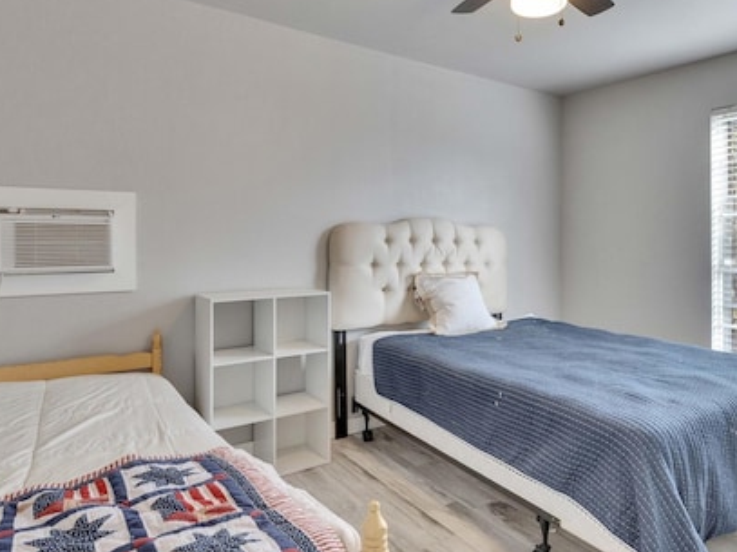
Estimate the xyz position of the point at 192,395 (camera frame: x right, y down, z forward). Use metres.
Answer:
(-0.89, 0.61, 2.80)

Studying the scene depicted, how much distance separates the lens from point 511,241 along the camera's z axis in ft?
13.3

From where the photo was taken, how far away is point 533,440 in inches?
79.2

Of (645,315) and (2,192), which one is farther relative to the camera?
(645,315)

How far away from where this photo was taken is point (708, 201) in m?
3.29

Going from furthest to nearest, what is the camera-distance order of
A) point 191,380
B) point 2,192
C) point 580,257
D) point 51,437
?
point 580,257 → point 191,380 → point 2,192 → point 51,437

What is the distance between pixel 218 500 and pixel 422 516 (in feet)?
4.47

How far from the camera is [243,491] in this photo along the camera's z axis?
1.32 m

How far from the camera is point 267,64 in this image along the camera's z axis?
290 cm

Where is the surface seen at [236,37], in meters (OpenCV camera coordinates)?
(-0.71, -1.31, 2.80)

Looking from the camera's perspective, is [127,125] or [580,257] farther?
[580,257]

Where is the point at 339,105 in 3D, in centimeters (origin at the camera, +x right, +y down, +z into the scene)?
(-17, -106, 316)

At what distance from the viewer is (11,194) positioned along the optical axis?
2.33 meters

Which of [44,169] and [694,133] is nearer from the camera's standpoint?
[44,169]

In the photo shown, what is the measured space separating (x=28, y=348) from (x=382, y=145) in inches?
85.8

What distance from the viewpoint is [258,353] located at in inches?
109

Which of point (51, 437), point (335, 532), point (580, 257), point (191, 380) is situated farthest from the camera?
point (580, 257)

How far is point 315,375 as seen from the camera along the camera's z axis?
3.01 m

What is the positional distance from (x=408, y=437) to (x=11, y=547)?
6.88 ft

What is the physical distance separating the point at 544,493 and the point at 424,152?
2.32 m

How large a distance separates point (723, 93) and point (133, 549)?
3.89 m

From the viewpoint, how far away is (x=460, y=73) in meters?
3.65

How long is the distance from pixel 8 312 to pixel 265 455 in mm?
1364
